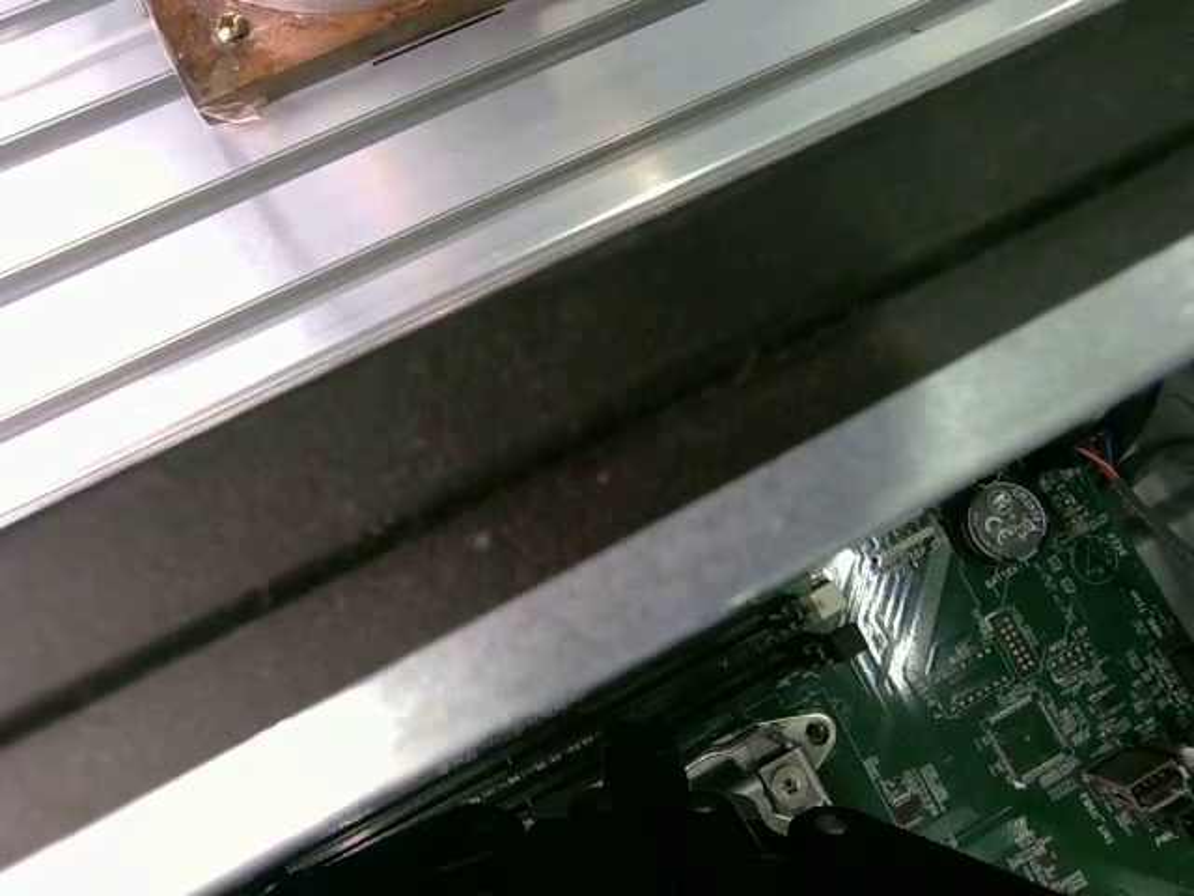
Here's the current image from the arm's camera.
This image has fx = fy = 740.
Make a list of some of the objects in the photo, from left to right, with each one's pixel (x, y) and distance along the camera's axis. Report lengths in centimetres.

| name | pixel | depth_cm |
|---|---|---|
| copper block | [232, 58] | 21.2 |
| silver metal bracket | [771, 766] | 16.8 |
| green circuit board | [972, 719] | 17.7 |

